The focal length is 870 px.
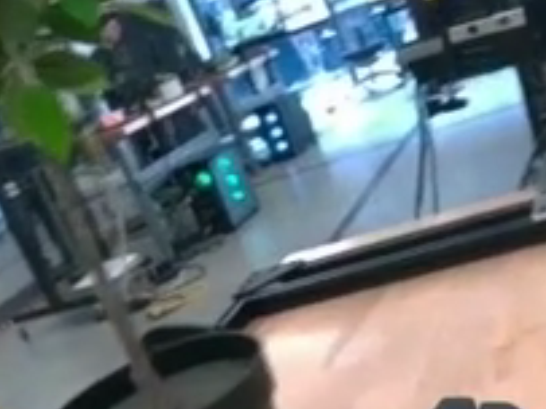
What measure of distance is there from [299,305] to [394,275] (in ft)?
0.315

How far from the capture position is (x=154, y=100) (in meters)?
5.093

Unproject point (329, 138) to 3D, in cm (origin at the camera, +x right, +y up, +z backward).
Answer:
(35.3, 38.8, -530.2)

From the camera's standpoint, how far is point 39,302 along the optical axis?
4.944 meters

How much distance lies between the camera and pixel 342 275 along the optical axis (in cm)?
79.6

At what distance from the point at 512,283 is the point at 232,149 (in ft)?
14.926

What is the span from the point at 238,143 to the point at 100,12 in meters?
4.855

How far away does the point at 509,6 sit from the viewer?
21.60 inches

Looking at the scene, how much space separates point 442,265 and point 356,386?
0.648 ft

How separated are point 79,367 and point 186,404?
355.6 centimetres

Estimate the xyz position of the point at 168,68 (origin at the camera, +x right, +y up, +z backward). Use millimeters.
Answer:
(-563, 749, -5142)

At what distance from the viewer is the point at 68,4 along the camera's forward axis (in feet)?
1.254

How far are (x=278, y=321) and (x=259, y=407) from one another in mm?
377

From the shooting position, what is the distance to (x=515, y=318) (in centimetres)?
59.6

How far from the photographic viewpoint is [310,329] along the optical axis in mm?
745

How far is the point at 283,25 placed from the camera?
5.197 metres

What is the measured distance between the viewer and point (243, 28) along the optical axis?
5.210 metres

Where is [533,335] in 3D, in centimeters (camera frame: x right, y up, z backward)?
(17.4, -8.7, -56.1)
